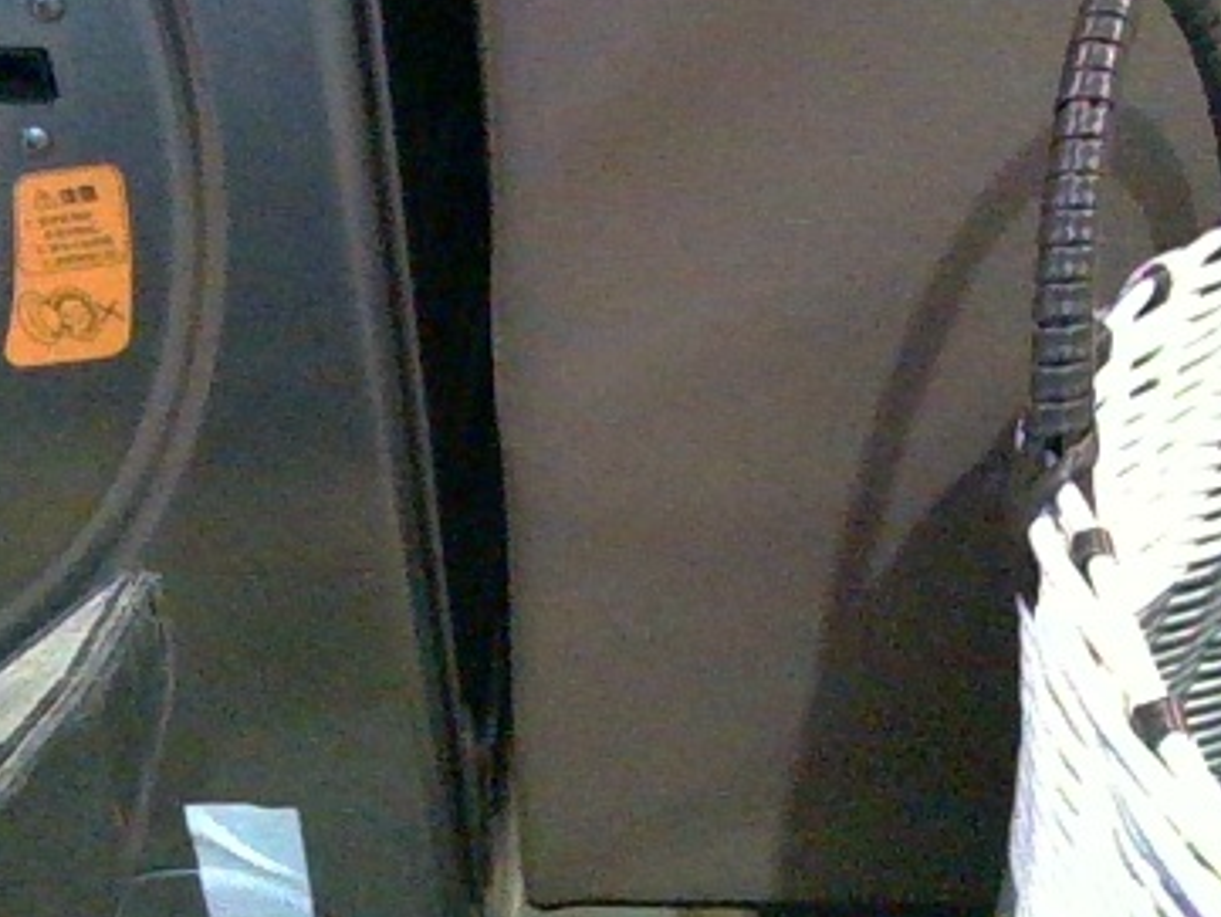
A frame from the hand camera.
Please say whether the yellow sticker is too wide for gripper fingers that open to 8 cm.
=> no
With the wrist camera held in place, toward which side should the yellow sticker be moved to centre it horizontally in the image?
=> right
